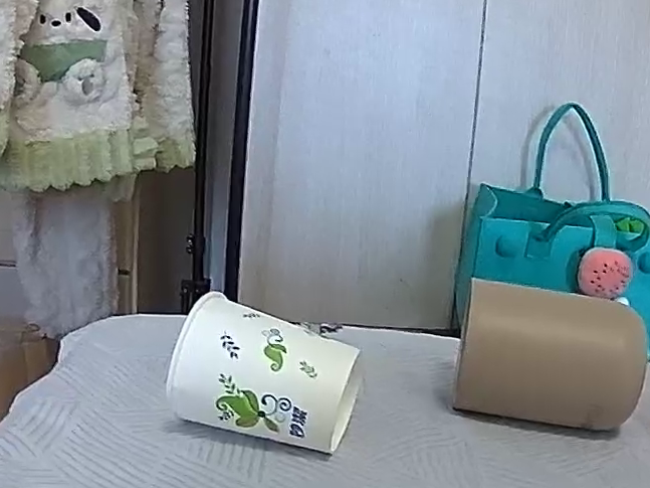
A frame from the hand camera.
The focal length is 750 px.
In image coordinates where x increases rightward, what sign, positive or negative, does the horizontal displacement from the paper cup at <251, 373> to the tan cardboard-coloured cylinder at <542, 355> have?
Answer: positive
If a scanner moves across this frame right to left, which of the tan cardboard-coloured cylinder at <542, 355> or the paper cup gets scanned earlier?
Answer: the tan cardboard-coloured cylinder
